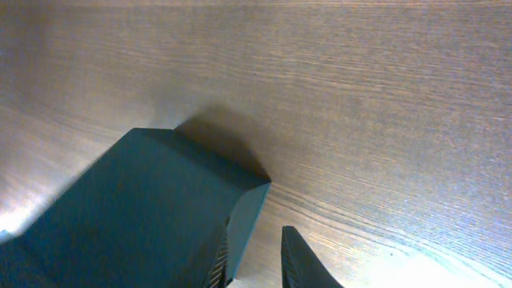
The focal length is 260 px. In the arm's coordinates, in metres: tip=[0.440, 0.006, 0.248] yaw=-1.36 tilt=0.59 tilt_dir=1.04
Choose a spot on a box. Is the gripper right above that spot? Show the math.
Box: pixel (136, 209)
Where the gripper would land: (344, 163)
Error right in the image ≈ -0.208 m
Error up in the image ≈ -0.052 m
Image right, in the arm's axes = (cos(yaw), sin(yaw)) = (cos(-1.36), sin(-1.36)) = (0.209, -0.978)
Image up, in the arm's axes = (-sin(yaw), cos(yaw)) = (0.978, 0.209)
Move = error right × image right + error up × image up = -0.208 × (0.209, -0.978) + (-0.052) × (0.978, 0.209) = (-0.094, 0.193) m
Goal = tip + move = (0.440, 0.006) + (-0.094, 0.193) = (0.346, 0.199) m
Distance to move = √((-0.094)² + 0.193²) = 0.215 m
Lined up (within 0.02 m)? 0.215 ≥ 0.02, so no
